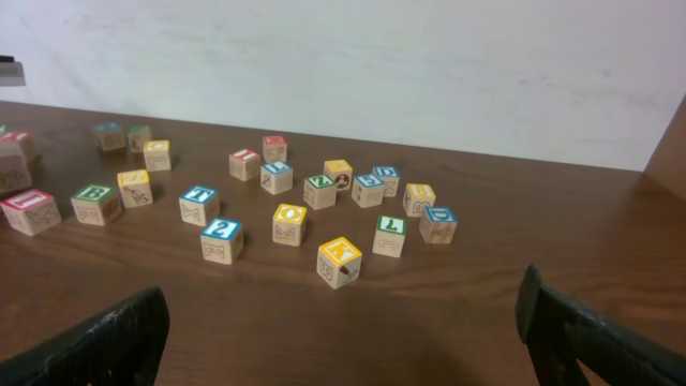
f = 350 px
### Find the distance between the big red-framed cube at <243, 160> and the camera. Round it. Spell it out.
forty-five centimetres

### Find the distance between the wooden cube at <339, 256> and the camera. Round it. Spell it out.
thirty-one centimetres

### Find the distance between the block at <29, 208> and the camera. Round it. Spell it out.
thirty-three centimetres

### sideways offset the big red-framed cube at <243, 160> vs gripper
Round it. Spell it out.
left thirteen centimetres

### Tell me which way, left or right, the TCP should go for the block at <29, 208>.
left

